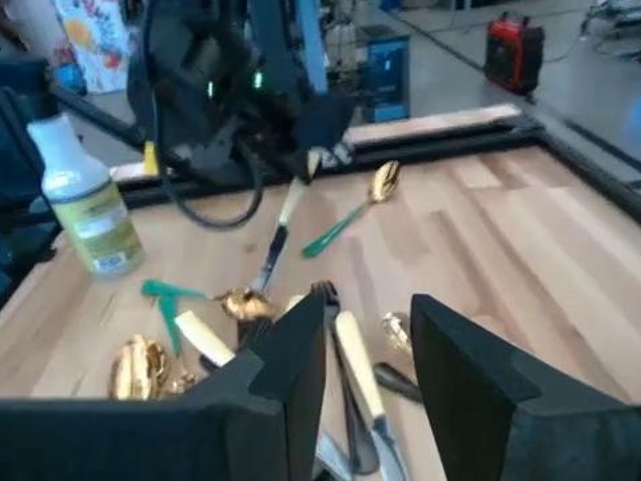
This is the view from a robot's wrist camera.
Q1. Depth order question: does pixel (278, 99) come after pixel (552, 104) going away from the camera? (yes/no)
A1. No.

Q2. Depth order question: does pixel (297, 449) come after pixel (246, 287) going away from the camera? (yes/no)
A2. No.

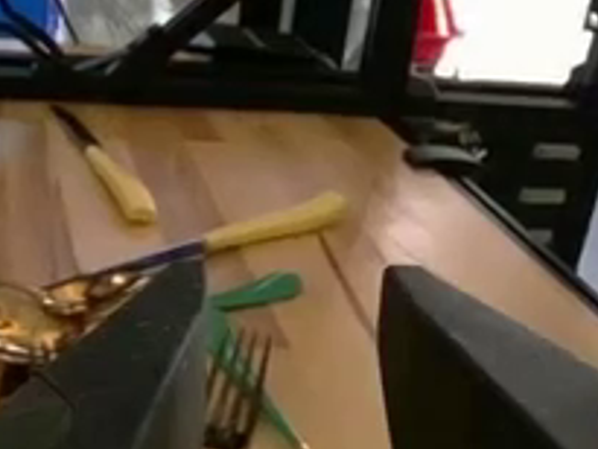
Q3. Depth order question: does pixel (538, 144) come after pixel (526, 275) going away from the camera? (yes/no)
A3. Yes.

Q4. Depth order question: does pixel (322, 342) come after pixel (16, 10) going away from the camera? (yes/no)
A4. No.

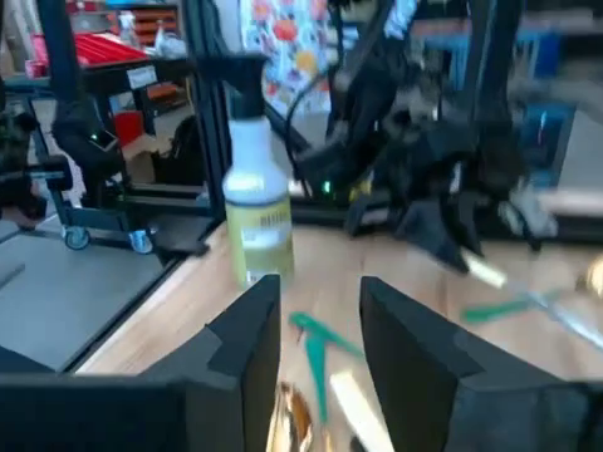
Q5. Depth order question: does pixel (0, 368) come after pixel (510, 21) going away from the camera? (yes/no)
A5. Yes.

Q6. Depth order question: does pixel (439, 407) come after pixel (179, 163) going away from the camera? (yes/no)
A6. No.

